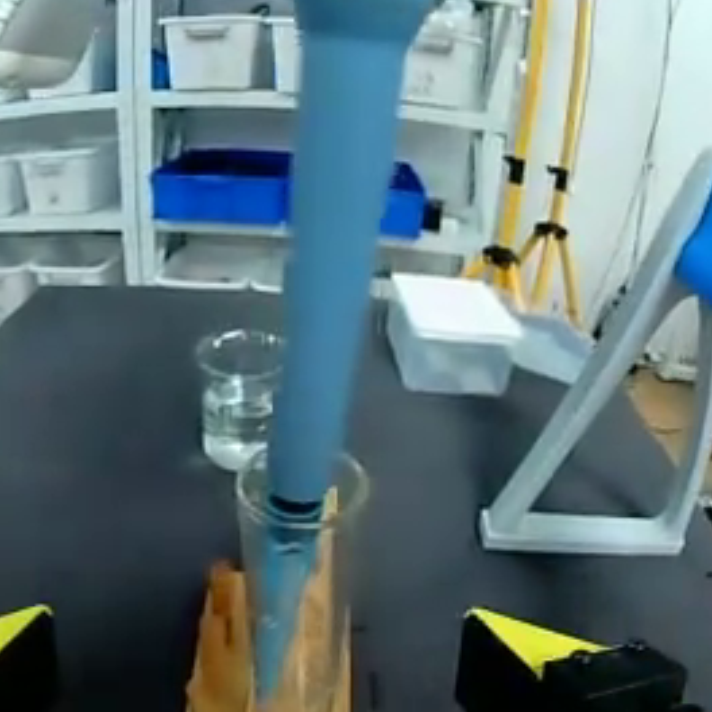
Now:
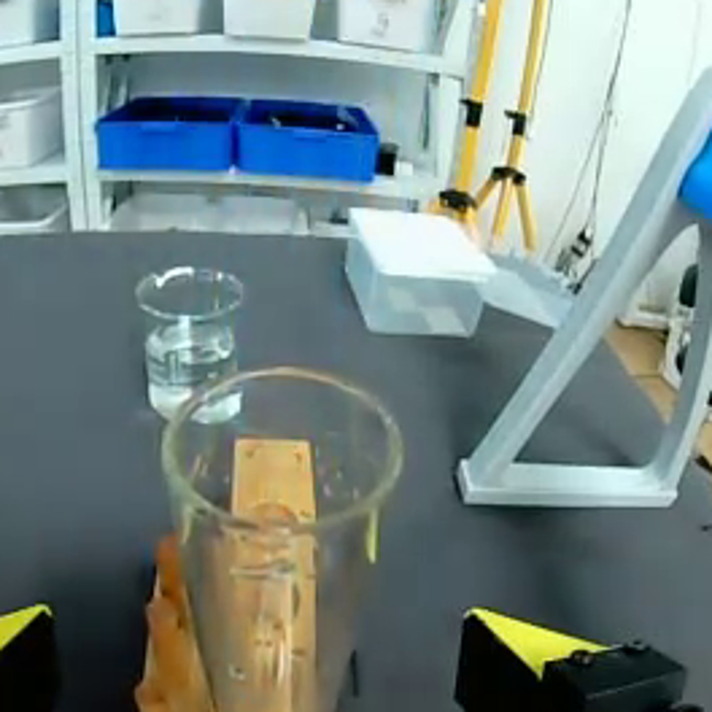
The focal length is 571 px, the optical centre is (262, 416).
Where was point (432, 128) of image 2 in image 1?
[477, 184]
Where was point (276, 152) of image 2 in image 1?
hidden
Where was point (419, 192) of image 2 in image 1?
[464, 248]
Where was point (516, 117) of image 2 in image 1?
[558, 172]
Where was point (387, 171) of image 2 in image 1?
[433, 227]
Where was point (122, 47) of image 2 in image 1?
[177, 100]
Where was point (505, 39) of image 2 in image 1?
[546, 94]
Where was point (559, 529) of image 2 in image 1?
[572, 575]
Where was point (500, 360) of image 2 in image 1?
[526, 417]
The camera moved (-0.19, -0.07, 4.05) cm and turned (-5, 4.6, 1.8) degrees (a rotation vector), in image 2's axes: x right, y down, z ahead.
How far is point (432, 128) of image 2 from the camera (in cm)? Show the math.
Same point in image 1: (477, 184)
Lens distortion: too large to triangulate
Depth by eye ≈ 186.0 cm
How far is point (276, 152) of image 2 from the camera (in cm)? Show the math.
Same point in image 1: hidden, so can't triangulate
Depth by eye ≈ 151.9 cm
